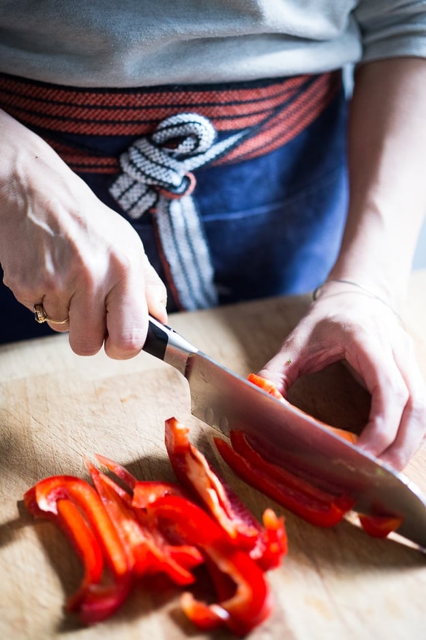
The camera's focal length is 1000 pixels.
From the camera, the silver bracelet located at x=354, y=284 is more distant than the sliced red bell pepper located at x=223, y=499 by 0.104 m.
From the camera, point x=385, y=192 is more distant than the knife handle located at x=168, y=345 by 0.096 m.
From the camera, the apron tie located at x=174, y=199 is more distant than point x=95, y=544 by 0.163 m.
